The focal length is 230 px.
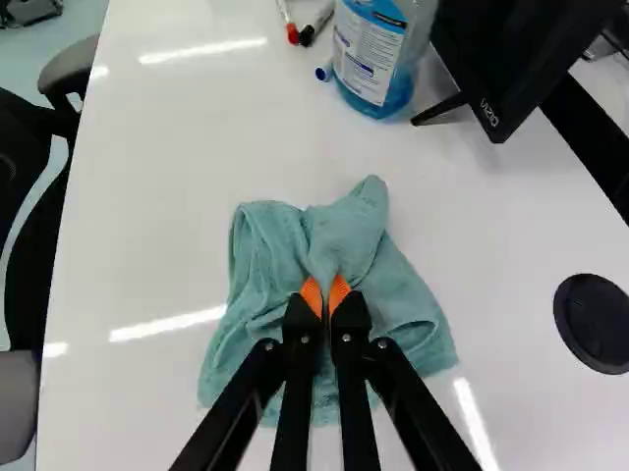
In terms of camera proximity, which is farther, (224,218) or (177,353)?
(224,218)

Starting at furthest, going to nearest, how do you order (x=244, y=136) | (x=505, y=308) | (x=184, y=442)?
(x=244, y=136) > (x=505, y=308) > (x=184, y=442)

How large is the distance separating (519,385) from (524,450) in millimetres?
46

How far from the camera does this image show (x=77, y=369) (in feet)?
0.622

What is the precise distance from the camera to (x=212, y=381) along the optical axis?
17.0 cm

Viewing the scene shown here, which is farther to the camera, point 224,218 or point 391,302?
point 224,218

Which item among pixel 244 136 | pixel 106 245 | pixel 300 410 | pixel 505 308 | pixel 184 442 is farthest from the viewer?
pixel 244 136

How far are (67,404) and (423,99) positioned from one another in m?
0.484

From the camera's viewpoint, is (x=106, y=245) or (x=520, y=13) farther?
(x=106, y=245)

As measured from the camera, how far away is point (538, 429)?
17.7 centimetres

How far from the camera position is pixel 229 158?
0.276 meters

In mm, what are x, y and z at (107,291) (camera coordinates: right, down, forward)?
(-200, 44, 215)

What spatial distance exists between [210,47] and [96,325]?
39.9 centimetres

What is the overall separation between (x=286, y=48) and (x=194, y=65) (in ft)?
0.449

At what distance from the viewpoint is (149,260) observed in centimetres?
23.0

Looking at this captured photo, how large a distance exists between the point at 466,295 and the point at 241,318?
200mm

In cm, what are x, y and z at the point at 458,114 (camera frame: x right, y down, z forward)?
(17.4, -16.9, 29.9)

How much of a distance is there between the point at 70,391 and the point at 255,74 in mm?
404

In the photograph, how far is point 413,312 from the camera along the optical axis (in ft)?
0.602

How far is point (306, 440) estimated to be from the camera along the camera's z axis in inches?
3.28

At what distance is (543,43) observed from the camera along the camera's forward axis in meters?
0.166

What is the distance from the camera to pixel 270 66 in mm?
334

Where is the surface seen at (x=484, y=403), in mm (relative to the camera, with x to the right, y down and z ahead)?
(128, 127, 184)
